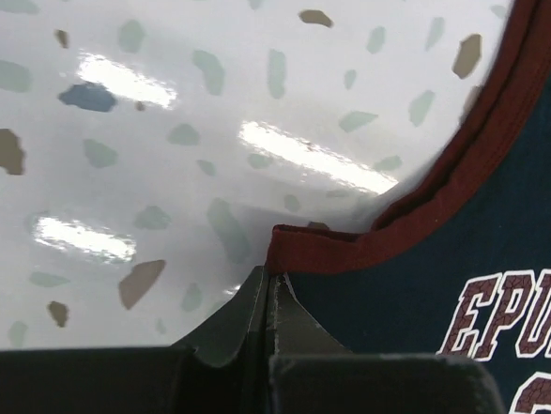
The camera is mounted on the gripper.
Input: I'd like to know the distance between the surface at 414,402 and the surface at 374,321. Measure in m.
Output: 0.164 m
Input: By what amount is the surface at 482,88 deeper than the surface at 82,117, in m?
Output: 0.026 m
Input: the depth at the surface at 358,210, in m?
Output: 0.174 m
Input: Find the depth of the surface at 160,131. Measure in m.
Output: 0.153 m
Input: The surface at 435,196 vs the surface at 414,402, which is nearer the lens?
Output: The surface at 414,402
